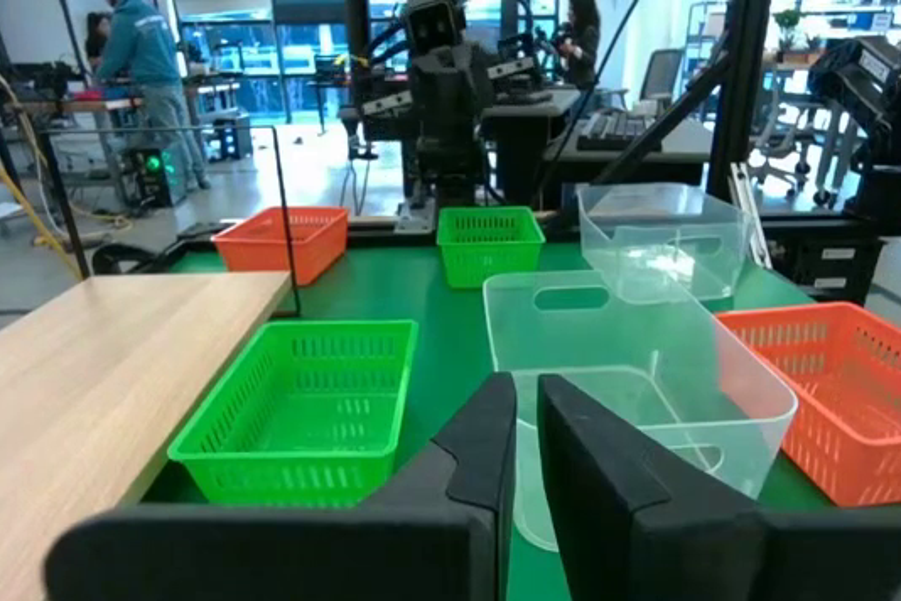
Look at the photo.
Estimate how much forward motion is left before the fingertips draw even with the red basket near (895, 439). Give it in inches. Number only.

5.4

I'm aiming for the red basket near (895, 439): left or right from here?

right

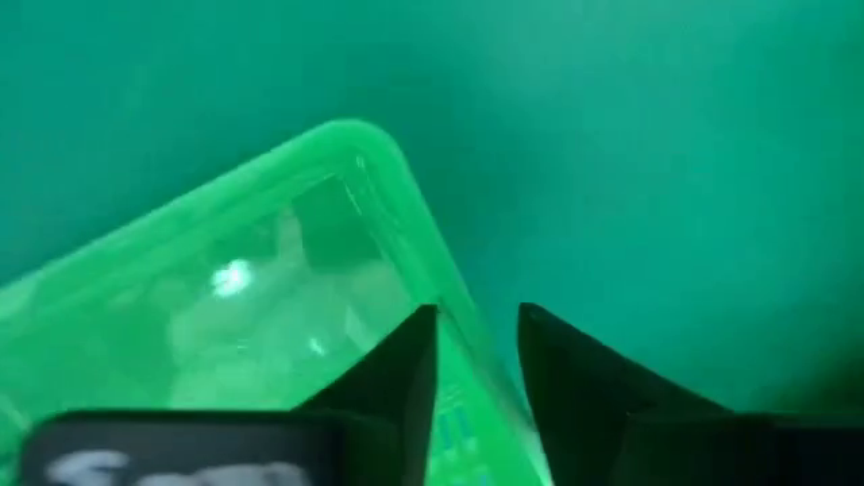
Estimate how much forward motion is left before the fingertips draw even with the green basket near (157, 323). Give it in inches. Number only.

0.6

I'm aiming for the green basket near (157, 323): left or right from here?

left

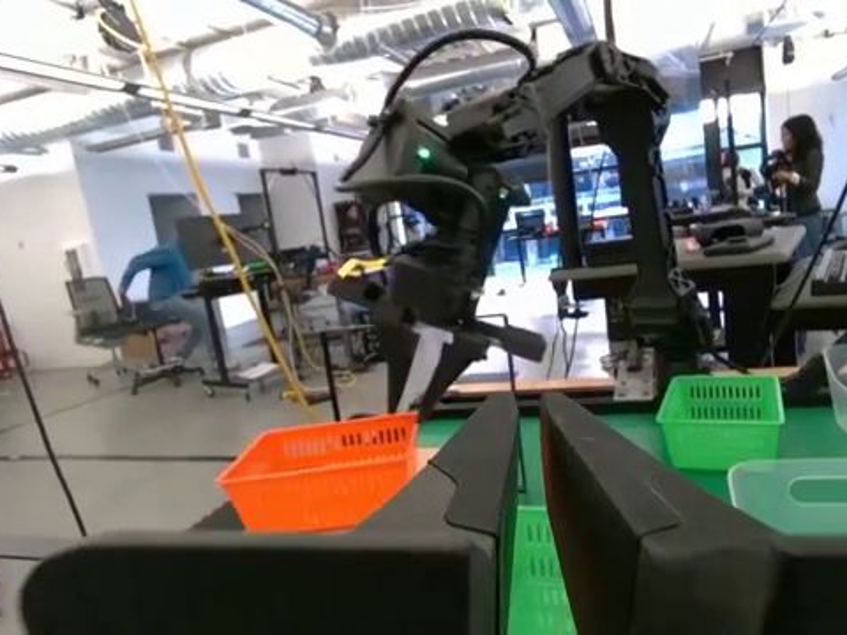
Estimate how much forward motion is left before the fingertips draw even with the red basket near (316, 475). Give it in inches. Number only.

11.8

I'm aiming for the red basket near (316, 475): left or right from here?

left

